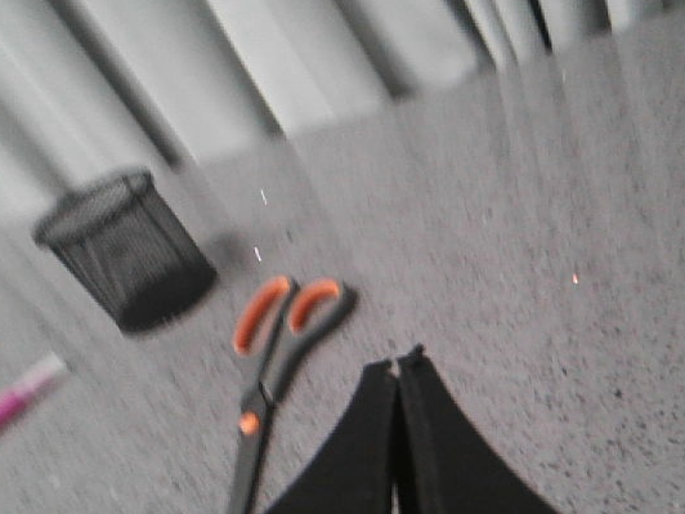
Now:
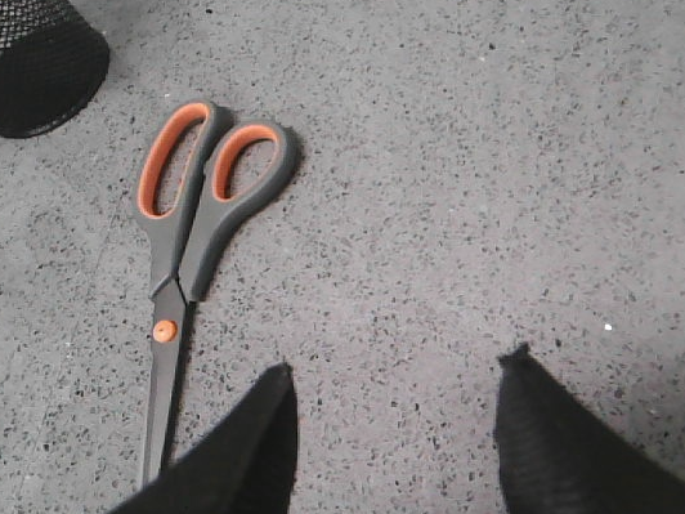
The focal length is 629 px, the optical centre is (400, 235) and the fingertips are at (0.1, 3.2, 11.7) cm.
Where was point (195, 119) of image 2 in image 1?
[277, 289]
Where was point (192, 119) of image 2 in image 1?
[275, 289]
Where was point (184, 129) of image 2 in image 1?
[270, 298]
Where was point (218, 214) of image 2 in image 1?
[293, 340]
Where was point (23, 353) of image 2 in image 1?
[132, 466]
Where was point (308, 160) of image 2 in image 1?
[361, 298]
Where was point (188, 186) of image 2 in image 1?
[271, 326]
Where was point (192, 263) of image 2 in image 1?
[273, 373]
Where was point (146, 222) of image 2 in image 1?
[238, 360]
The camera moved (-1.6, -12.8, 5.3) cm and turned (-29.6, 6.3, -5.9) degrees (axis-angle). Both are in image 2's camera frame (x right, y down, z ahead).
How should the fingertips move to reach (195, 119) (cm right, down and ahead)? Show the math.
Match in image 1: (277, 289)
Lens distortion: small
Corrected for the turn = (277, 289) rotated by (29.6, -6.3, 5.9) degrees = (198, -77)
Parallax in y = -77 - 119 = -196 px
Pixels from centre = -77 - 235 = -312 px
Depth = (focal length * move down - pixels from centre * move ahead) / parallax = (629 * (-12.8) - (-312) * 5.3) / (-196) = (-8051.2 - (-1653.6)) / (-196) = -6397.6 / (-196) = 32.6 cm
Right of the camera = (x - centre x) * depth / focal length = (195 - 400) * 32.6 / 629 = -10.6 cm
Down from the camera = (y - centre y) * depth / focal length = (119 - 235) * 32.6 / 629 = -6.0 cm
Offset = (right, down, depth) - fingertips = (-10.6, -6.0, 32.6) - (0.1, 3.2, 11.7) = (-10.7, -9.2, 20.9) cm
Would closing now pinch that exact spot? no
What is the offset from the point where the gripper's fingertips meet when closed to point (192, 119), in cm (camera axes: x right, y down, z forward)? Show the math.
Match in image 1: (275, 289)
Lens distortion: small
Corrected for the turn = (275, 289) rotated by (29.6, -6.3, 5.9) degrees = (195, -78)
Parallax in y = -78 - 119 = -197 px
Pixels from centre = -78 - 235 = -313 px
Depth = (focal length * move down - pixels from centre * move ahead) / parallax = (629 * (-12.8) - (-313) * 5.3) / (-197) = (-8051.2 - (-1658.9)) / (-197) = -6392.3 / (-197) = 32.4 cm
Right of the camera = (x - centre x) * depth / focal length = (192 - 400) * 32.4 / 629 = -10.7 cm
Down from the camera = (y - centre y) * depth / focal length = (119 - 235) * 32.4 / 629 = -6.0 cm
Offset = (right, down, depth) - fingertips = (-10.7, -6.0, 32.4) - (0.1, 3.2, 11.7) = (-10.8, -9.2, 20.7) cm
Would closing now pinch that exact spot? no
